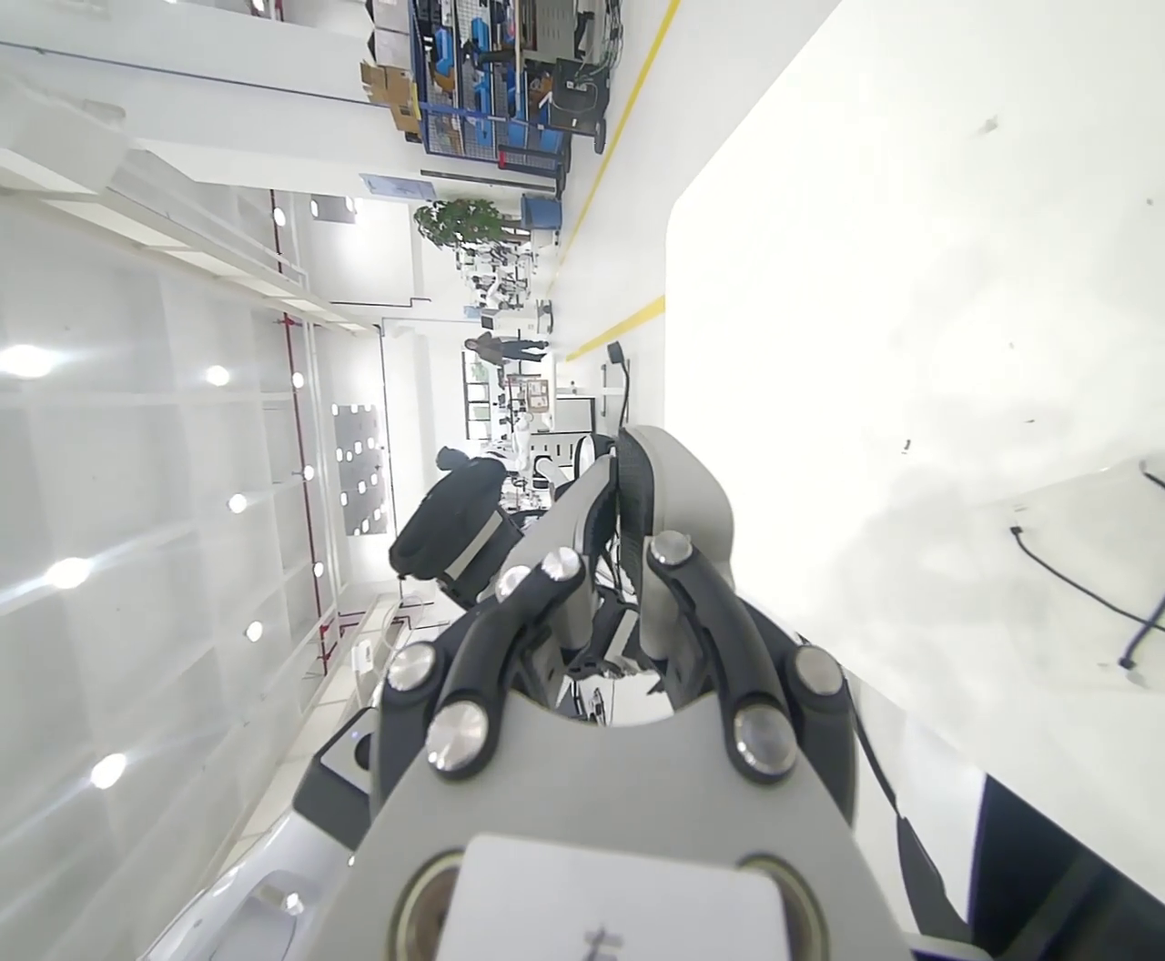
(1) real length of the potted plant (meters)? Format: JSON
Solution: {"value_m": 1.0}
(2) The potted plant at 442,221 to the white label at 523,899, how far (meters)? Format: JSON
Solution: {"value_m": 6.0}
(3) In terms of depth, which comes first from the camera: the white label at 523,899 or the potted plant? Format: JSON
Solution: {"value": "white label"}
